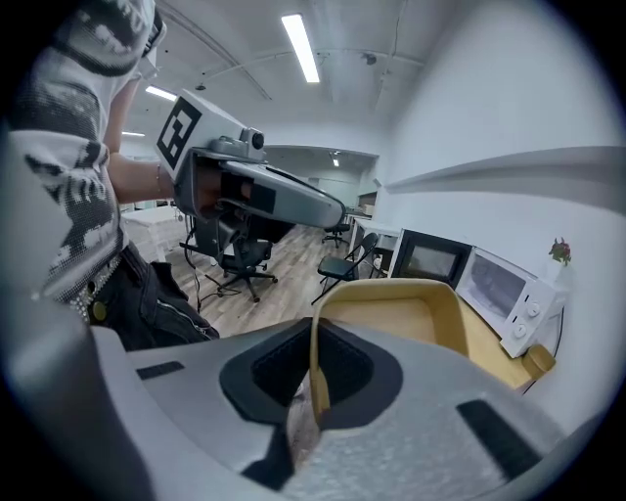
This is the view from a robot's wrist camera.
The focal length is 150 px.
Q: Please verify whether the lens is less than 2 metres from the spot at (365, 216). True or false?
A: false
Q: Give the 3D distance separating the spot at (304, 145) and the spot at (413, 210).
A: 2.69 metres
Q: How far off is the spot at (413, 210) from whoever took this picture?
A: 1.76 metres
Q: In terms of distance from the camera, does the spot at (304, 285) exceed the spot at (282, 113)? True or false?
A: false
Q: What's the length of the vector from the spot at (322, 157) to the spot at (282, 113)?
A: 1.99 metres
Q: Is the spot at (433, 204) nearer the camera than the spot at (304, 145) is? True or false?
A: true
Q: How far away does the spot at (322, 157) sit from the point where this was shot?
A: 4.46 metres
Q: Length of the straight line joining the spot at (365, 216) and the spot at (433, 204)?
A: 2.38 metres
